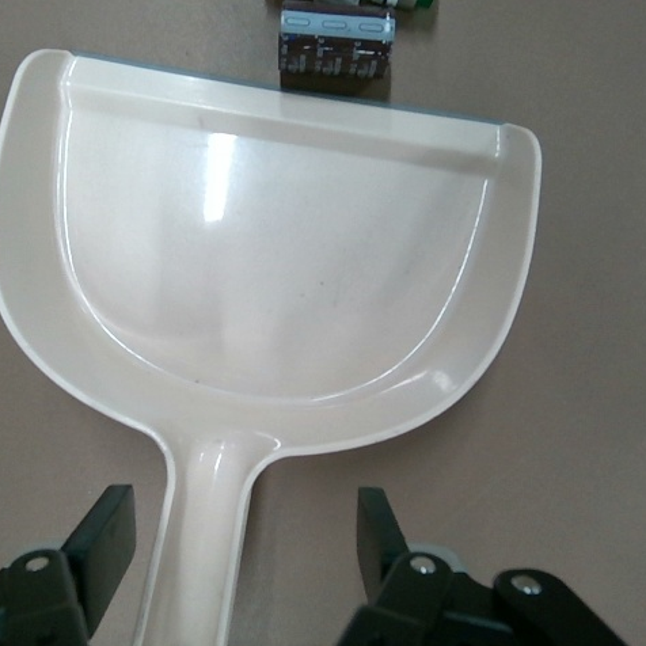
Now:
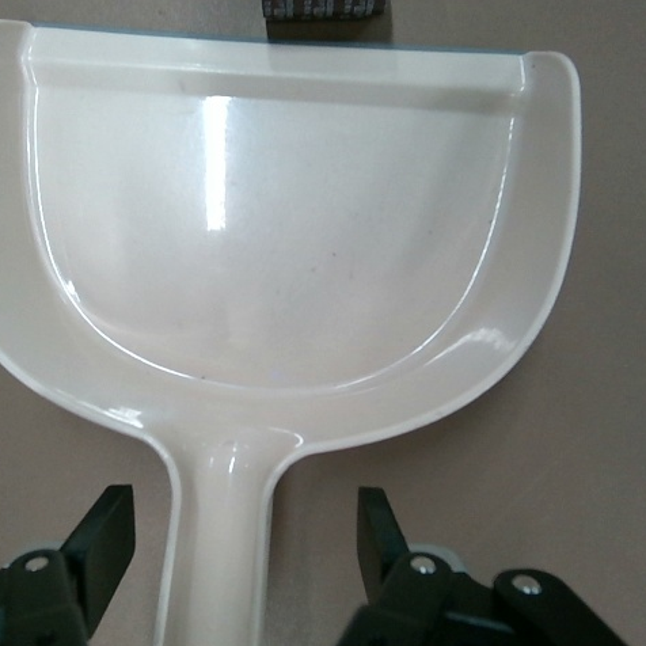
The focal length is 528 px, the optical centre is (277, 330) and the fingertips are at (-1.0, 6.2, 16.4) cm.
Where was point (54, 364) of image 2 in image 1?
[71, 359]
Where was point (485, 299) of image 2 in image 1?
[447, 335]
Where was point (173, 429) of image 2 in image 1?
[171, 425]
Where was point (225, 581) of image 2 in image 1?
[206, 567]
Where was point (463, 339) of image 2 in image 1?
[425, 368]
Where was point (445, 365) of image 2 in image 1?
[407, 389]
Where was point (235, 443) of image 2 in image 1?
[223, 441]
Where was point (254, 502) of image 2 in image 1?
[235, 495]
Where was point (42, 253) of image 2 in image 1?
[64, 258]
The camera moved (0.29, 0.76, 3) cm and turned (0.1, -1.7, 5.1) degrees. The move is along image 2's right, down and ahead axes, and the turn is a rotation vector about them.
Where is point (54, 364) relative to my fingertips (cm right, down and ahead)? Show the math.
Match in image 1: (71, 359)
Lens distortion: small
Corrected for the turn = (71, 359) rotated by (-0.1, 1.7, -5.1) degrees = (92, 377)
Parallax in x = 92 - 54 = 38 px
Pixels from centre = 92 - 277 = -185 px
Depth = (focal length × move right - pixels from centre × move ahead) / parallax = (528 × 0.29 - (-185) × 3) / 38 = (153.12 - (-555)) / 38 = 708.12 / 38 = 18.6 cm
Right of the camera = (x - centre x) × depth / focal length = (54 - 277) × 18.6 / 528 = -7.9 cm
Down from the camera = (y - centre y) × depth / focal length = (364 - 330) × 18.6 / 528 = 1.2 cm
Offset = (right, down, depth) - fingertips = (-7.9, 1.2, 18.6) - (-1.0, 6.2, 16.4) = (-6.9, -5.0, 2.2) cm
Would closing now pinch that exact spot? no
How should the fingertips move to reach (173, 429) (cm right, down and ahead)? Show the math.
Match in image 1: (171, 425)
Lens distortion: small
Corrected for the turn = (171, 425) rotated by (-0.1, 1.7, -5.1) degrees = (196, 434)
Parallax in x = 196 - 173 = 23 px
Pixels from centre = 196 - 277 = -81 px
Depth = (focal length × move right - pixels from centre × move ahead) / parallax = (528 × 0.29 - (-81) × 3) / 23 = (153.12 - (-243)) / 23 = 396.12 / 23 = 17.2 cm
Right of the camera = (x - centre x) × depth / focal length = (173 - 277) × 17.2 / 528 = -3.4 cm
Down from the camera = (y - centre y) × depth / focal length = (429 - 330) × 17.2 / 528 = 3.2 cm
Offset = (right, down, depth) - fingertips = (-3.4, 3.2, 17.2) - (-1.0, 6.2, 16.4) = (-2.4, -3.0, 0.8) cm
Would closing now pinch that exact spot? no
